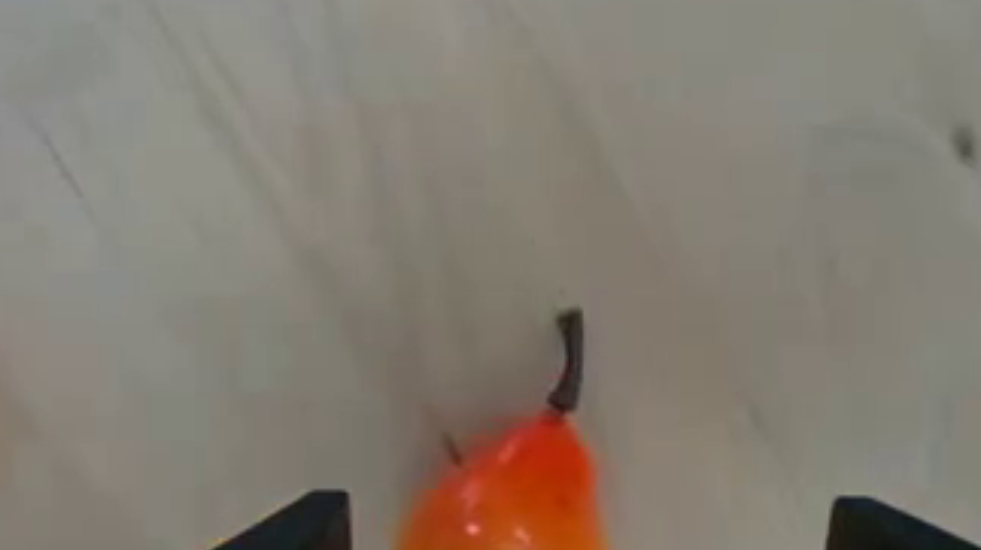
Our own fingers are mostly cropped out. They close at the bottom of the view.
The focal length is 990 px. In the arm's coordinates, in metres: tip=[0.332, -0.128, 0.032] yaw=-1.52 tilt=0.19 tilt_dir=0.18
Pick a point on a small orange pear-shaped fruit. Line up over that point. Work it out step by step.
Small orange pear-shaped fruit: pixel (508, 548)
Spot straight below the gripper: (574, 481)
Error right in the image ≈ -0.008 m
Error up in the image ≈ -0.007 m
Image right, in the arm's axes = (cos(yaw), sin(yaw)) = (cos(-1.52), sin(-1.52)) = (0.051, -0.999)
Image up, in the arm's axes = (-sin(yaw), cos(yaw)) = (0.999, 0.051)
Move = error right · image right + error up · image up = -0.008 · (0.051, -0.999) + (-0.007) · (0.999, 0.051) = (-0.007, 0.008) m
New position = tip + move = (0.332, -0.128) + (-0.007, 0.008) = (0.325, -0.120) m
Distance to move = √((-0.007)² + 0.008²) = 0.011 m
Lined up already (within 0.02 m)? 0.011 < 0.02, so yes
